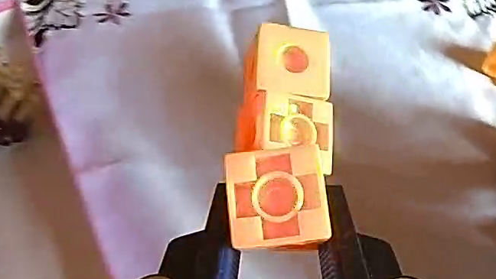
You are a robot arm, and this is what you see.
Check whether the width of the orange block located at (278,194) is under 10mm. no
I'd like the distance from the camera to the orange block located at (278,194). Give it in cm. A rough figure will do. 9cm
